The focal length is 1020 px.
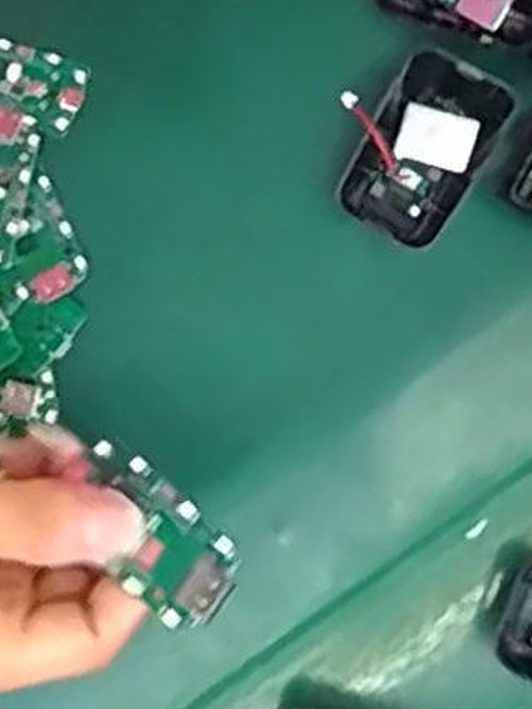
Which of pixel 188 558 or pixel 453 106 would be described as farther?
pixel 453 106

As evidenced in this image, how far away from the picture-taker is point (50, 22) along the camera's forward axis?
427 mm

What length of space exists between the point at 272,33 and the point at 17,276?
0.142 meters

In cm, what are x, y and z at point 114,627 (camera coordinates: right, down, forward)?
(-4.5, 7.9, 31.2)

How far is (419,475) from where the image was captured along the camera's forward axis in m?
0.392

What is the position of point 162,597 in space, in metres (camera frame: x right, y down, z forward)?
(-0.030, 0.069, 0.308)

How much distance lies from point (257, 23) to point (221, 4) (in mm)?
18

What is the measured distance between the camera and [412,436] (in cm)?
39.2

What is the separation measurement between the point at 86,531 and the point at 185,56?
0.212 metres

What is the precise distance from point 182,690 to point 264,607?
4.3 centimetres

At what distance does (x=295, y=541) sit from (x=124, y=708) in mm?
88

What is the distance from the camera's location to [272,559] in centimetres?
39.1

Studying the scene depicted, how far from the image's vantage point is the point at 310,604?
1.284ft

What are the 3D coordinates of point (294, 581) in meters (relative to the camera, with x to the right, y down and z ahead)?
(0.010, 0.082, 0.390)

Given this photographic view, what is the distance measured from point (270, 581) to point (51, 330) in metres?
0.124

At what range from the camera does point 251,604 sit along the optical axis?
0.389 m

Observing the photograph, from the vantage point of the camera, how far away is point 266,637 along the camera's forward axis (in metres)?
0.390

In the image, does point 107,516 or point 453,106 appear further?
point 453,106

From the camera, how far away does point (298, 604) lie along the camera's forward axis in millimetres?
391

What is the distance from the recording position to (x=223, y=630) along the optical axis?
390 mm
